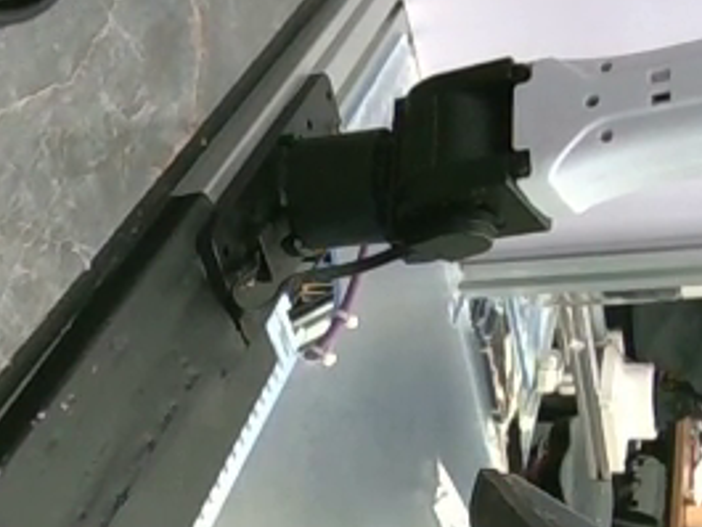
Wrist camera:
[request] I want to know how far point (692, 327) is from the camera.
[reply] ~61.1 inches
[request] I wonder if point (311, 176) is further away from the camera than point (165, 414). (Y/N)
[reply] Y
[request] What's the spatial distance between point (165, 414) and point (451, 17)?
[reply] ~19.5 inches
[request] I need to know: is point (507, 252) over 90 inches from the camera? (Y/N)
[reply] N
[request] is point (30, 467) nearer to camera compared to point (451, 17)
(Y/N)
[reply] Y
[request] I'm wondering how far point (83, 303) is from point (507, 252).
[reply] ~23.2 inches
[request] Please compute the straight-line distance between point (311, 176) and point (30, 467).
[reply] ~9.7 inches
